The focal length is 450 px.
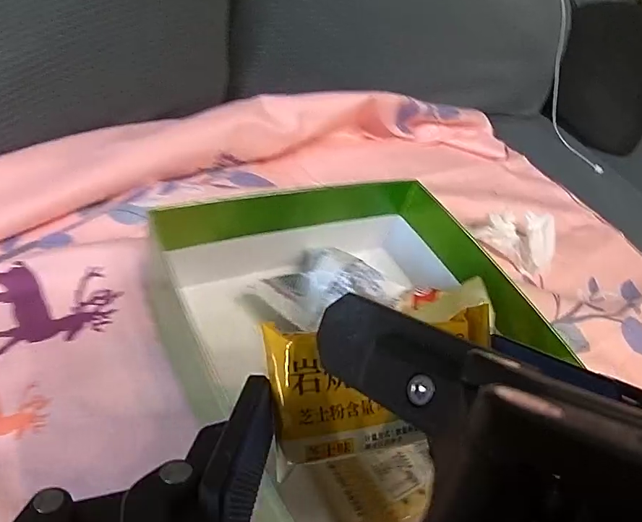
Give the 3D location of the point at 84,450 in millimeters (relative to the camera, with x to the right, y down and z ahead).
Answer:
(-130, 100, 200)

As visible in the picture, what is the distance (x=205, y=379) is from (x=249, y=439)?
0.096m

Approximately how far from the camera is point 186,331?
0.190m

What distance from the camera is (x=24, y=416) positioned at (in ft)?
0.667

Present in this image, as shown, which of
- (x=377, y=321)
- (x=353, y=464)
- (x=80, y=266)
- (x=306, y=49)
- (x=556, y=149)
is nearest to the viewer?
(x=377, y=321)

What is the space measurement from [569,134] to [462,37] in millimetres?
402

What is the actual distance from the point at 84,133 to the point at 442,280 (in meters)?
0.329

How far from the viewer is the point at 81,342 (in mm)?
247

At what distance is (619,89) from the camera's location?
734 millimetres

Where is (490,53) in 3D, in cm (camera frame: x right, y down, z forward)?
(25.1, -31.8, 58.7)

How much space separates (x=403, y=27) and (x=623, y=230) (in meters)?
0.410

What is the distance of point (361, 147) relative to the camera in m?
0.488

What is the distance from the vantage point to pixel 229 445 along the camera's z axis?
82 millimetres

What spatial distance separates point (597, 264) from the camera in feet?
1.372

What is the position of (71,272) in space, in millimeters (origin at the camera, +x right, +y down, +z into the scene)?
(-177, 6, 279)

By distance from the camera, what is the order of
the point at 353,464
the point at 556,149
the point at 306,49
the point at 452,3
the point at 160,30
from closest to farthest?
the point at 353,464, the point at 160,30, the point at 306,49, the point at 452,3, the point at 556,149

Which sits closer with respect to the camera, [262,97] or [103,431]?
[103,431]

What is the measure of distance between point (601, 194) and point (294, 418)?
0.675 meters

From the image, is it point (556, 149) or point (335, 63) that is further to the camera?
point (556, 149)

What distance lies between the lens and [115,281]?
282mm

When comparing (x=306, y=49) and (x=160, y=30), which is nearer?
(x=160, y=30)

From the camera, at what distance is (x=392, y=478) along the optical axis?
0.639 feet

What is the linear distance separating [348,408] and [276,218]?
0.187 metres
